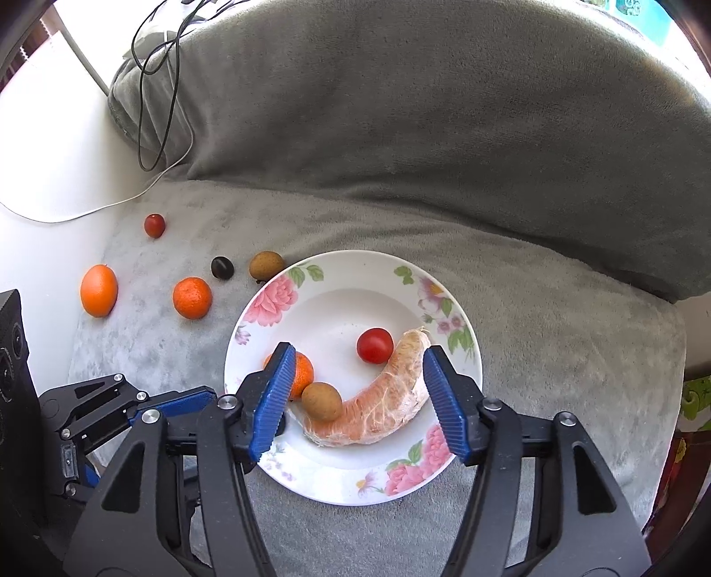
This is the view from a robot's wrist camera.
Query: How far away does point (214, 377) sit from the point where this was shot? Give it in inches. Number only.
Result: 8
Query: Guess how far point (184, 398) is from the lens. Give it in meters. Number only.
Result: 0.12
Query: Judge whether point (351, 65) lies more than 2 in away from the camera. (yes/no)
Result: Yes.
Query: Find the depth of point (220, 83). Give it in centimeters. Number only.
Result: 18
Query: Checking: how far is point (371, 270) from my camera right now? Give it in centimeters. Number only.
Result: 20
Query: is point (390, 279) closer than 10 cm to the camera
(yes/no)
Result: No.
